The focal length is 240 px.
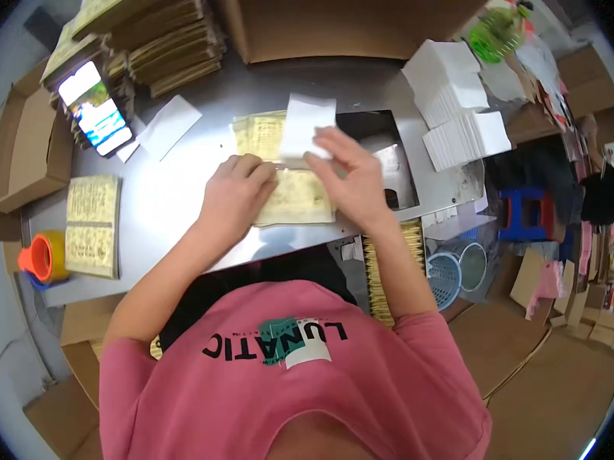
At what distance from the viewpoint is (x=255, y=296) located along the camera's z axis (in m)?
0.353

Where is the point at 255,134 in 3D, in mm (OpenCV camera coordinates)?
(-73, -136, 310)

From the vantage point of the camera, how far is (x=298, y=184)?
1.078 ft

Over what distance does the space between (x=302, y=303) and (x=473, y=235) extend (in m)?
1.119

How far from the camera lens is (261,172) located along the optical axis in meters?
0.279

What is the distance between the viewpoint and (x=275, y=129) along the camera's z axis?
31.0 cm

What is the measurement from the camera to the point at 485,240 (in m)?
1.255

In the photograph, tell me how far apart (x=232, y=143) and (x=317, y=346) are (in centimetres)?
29.3

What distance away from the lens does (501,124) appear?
26.3 centimetres

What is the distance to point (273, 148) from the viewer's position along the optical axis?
311 millimetres

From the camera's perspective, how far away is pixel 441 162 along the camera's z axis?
1.131ft

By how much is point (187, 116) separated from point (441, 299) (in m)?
1.177

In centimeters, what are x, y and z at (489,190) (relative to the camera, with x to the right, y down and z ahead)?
(119.6, -25.9, 119.1)

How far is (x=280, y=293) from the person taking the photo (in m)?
0.363

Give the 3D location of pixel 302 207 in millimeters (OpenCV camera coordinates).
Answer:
(-6, -31, 322)

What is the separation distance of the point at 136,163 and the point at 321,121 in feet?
0.954
